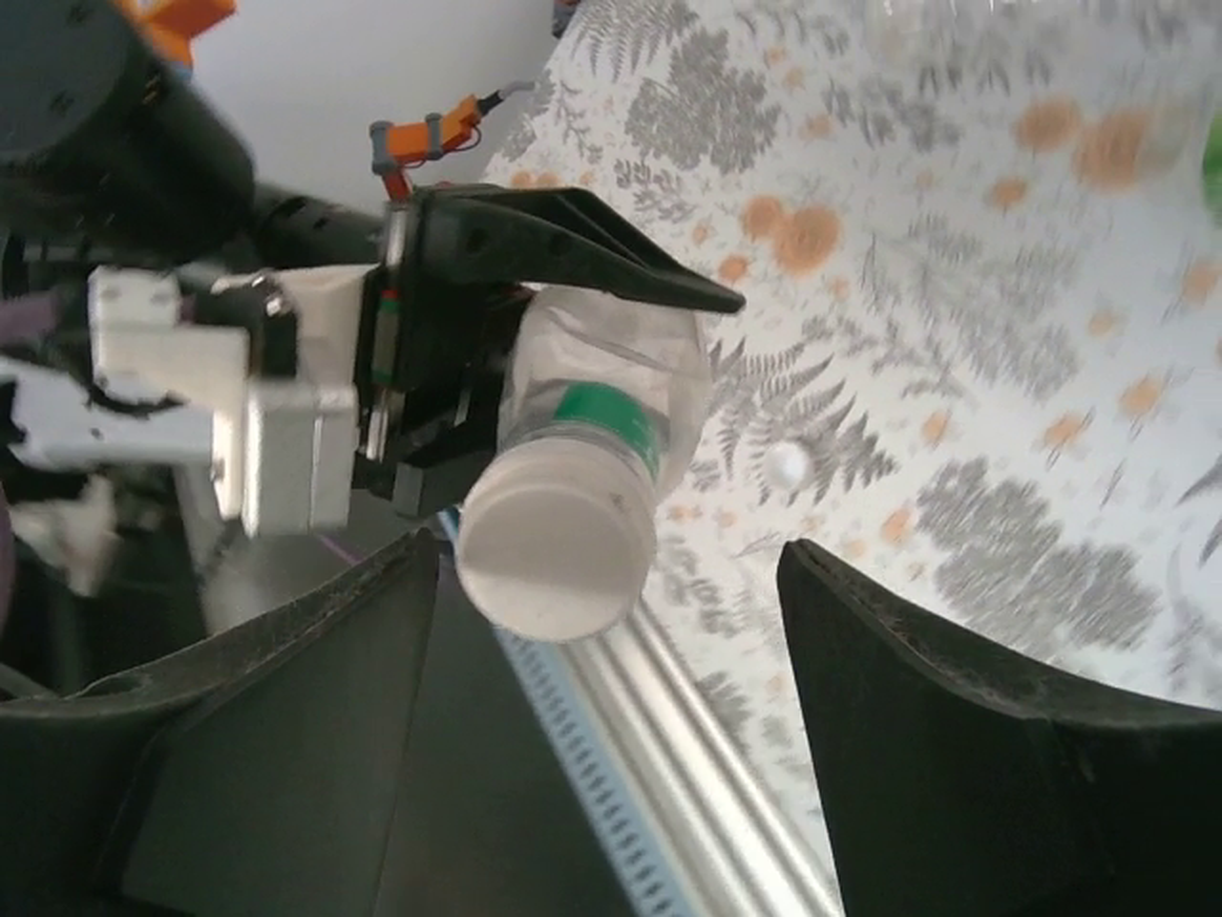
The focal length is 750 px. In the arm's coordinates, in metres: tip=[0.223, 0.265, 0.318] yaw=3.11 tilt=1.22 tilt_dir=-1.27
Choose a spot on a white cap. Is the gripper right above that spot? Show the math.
White cap: at (558, 539)
Where the gripper would land: (605, 552)
Gap right in the image ≈ -0.005 m
Gap up in the image ≈ 0.003 m
Image right, in the arm's axes = (cos(yaw), sin(yaw)) = (cos(3.11), sin(3.11)) = (-1.000, 0.032)
Image up, in the arm's axes = (-sin(yaw), cos(yaw)) = (-0.032, -1.000)
Move = gap right × image right + gap up × image up = -0.005 × (-1.000, 0.032) + 0.003 × (-0.032, -1.000) = (0.005, -0.003) m
Goal = tip + move = (0.223, 0.265) + (0.005, -0.003) = (0.228, 0.262) m
Length of the move = √(0.005² + (-0.003)²) = 0.006 m
Lined up (within 0.02 m)? 0.006 < 0.02, so yes
